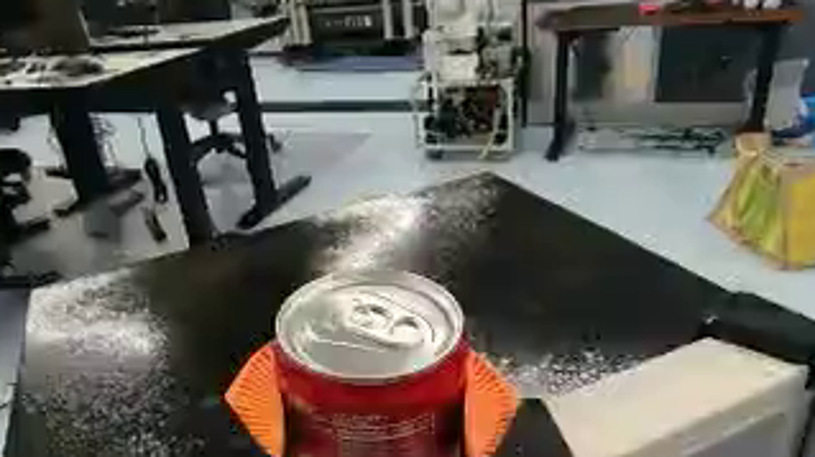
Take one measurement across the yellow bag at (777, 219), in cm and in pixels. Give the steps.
Physical size: about 35.8 cm
Opposite edges: (772, 262), (786, 151)
Size in pixels = sqrt((786 - 772)^2 + (262 - 151)^2) = 112 px
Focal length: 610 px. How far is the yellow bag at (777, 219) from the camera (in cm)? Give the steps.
Depth = focal length * physical size / size in pixels = 610 * 35.8 / 112 = 195.0 cm
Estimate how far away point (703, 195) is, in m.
2.505
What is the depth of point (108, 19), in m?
2.345
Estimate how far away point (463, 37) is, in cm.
300.4
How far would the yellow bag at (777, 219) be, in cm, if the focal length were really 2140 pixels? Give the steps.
Depth = focal length * physical size / size in pixels = 2140 * 35.8 / 112 = 684.0 cm
